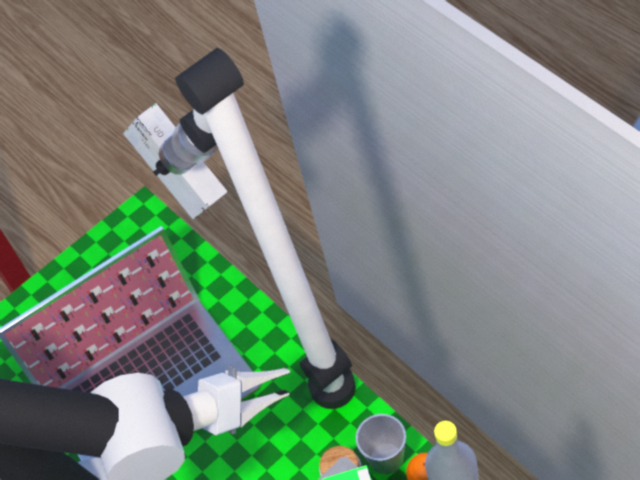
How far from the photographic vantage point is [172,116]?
12.676 feet

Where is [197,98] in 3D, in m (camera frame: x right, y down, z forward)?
(-0.151, -0.175, 1.680)

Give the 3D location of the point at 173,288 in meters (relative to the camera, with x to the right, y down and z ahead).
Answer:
(-0.255, 0.084, 2.368)

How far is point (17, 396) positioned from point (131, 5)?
8.341 ft

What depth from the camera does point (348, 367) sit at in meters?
2.214

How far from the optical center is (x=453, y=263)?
8.593 feet

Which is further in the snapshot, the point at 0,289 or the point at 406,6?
the point at 0,289

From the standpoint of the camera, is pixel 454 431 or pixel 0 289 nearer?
pixel 454 431

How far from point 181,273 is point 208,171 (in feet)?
0.899

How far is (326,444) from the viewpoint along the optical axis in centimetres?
224.5

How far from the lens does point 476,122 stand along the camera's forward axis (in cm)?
212.8

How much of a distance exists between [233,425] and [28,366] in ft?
1.665

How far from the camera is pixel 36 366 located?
2.299 m

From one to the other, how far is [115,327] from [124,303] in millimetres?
51

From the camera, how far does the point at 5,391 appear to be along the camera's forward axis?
5.751ft

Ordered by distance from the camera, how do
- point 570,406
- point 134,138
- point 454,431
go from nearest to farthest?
point 454,431 → point 134,138 → point 570,406

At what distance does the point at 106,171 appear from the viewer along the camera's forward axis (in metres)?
3.792
